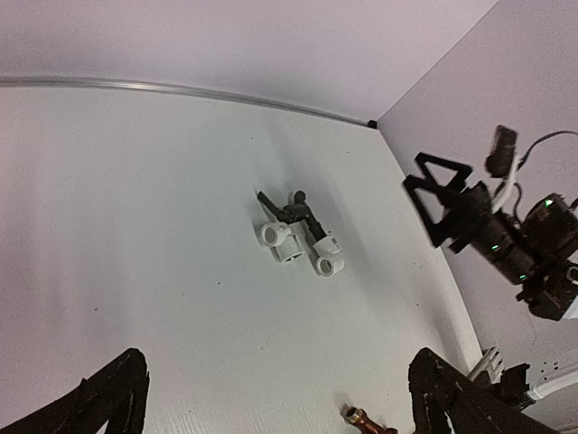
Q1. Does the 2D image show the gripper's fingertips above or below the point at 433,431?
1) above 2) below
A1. 1) above

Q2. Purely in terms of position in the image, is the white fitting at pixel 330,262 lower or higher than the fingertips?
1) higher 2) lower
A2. 1) higher

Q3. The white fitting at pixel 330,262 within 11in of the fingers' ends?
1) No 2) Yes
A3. 1) No

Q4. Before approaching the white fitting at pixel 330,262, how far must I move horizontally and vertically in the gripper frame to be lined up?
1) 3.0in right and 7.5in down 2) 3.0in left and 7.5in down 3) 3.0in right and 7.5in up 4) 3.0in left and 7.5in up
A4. 1) 3.0in right and 7.5in down

